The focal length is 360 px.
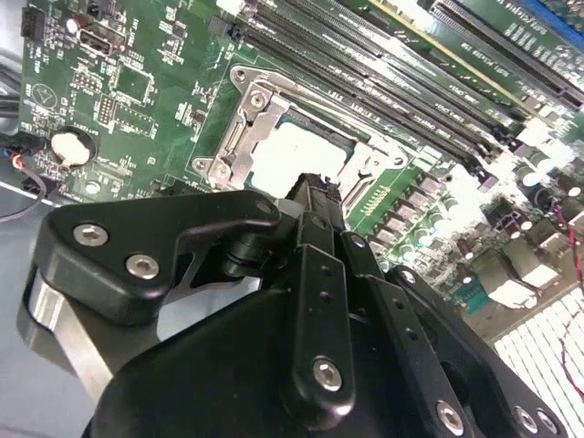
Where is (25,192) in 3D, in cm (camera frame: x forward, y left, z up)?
(21.0, 15.6, 1.4)

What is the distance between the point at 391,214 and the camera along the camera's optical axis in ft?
0.705

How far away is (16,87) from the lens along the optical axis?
194 mm

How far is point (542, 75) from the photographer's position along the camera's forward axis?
0.159 meters

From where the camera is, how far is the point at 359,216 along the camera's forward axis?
22.1 centimetres

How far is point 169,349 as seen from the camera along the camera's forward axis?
62 mm

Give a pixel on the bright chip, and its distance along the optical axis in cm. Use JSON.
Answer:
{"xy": [292, 155], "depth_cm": 18.9}

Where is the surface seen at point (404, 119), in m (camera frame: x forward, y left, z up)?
(0.181, -0.057, 0.049)

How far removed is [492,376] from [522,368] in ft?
0.520

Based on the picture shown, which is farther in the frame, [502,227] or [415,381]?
[502,227]

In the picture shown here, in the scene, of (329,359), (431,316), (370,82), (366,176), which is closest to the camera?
(329,359)

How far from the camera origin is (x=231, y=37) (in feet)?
0.492

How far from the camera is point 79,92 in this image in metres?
0.182

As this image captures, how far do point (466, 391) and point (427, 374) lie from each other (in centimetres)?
2.7

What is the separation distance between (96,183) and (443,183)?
203mm

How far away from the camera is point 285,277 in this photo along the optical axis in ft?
0.313

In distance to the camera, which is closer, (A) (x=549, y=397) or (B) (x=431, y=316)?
(B) (x=431, y=316)

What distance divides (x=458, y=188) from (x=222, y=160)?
0.134 meters
